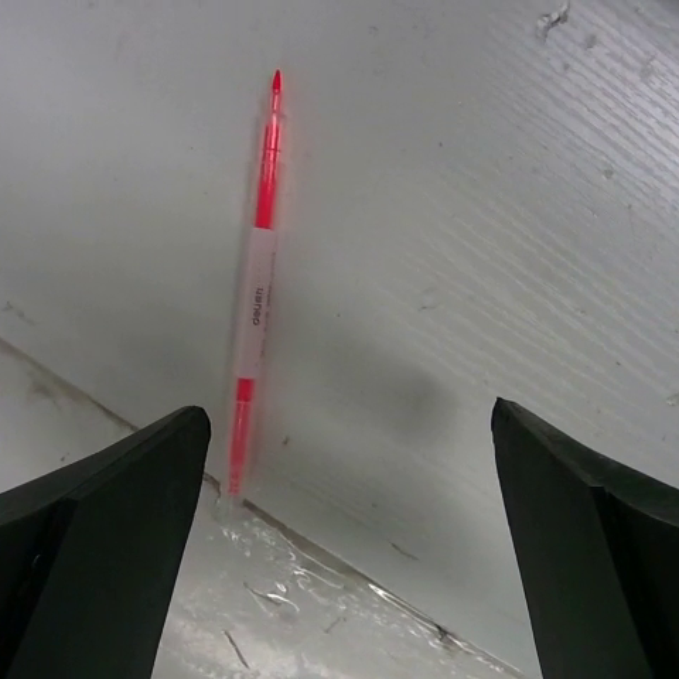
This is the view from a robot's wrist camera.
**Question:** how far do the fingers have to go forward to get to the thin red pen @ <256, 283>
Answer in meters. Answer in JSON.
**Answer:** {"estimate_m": 0.049}

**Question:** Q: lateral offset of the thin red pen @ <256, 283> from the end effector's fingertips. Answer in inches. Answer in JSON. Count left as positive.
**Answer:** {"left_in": 1.2}

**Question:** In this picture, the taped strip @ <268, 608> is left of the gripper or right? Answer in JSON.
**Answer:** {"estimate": "left"}

